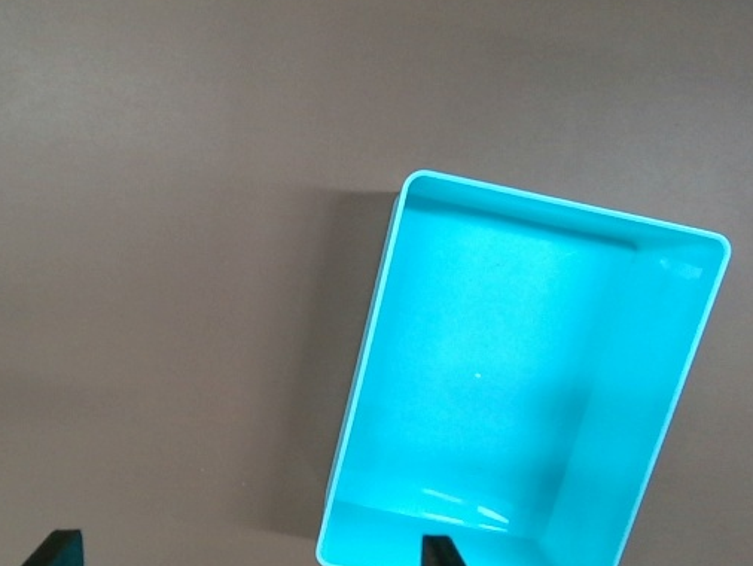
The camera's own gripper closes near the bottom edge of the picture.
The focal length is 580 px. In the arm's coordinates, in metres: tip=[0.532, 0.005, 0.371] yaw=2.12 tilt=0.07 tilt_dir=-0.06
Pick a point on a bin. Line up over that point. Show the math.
Bin: at (484, 380)
Where the gripper would land: (296, 330)
Error right in the image ≈ 0.172 m
Error up in the image ≈ -0.048 m
Image right, in the arm's axes = (cos(yaw), sin(yaw)) = (cos(2.12), sin(2.12)) = (-0.522, 0.853)
Image up, in the arm's axes = (-sin(yaw), cos(yaw)) = (-0.853, -0.522)
Move = error right * image right + error up * image up = 0.172 * (-0.522, 0.853) + (-0.048) * (-0.853, -0.522) = (-0.049, 0.172) m
New position = tip + move = (0.532, 0.005) + (-0.049, 0.172) = (0.483, 0.177) m
Length of the move = sqrt((-0.049)^2 + 0.172^2) = 0.179 m
Lined up before the move (within 0.02 m)? 0.179 >= 0.02, so no
